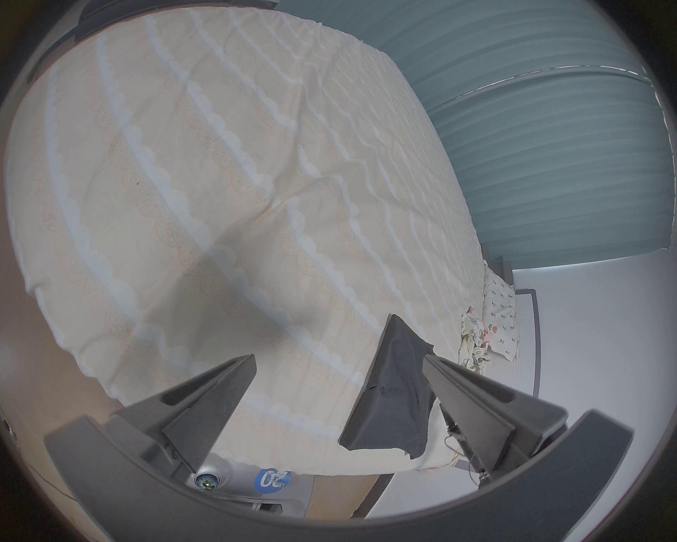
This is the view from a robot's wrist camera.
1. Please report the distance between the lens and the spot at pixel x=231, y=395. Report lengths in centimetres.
About 6.7 centimetres.
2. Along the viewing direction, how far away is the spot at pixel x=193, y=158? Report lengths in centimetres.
About 11.7 centimetres.
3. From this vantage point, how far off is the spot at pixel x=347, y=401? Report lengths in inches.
About 8.1 inches.
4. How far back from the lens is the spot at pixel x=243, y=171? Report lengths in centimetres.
About 14.8 centimetres.
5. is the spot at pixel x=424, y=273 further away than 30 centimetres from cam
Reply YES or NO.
YES.
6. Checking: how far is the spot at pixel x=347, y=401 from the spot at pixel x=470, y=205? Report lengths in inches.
About 69.4 inches.
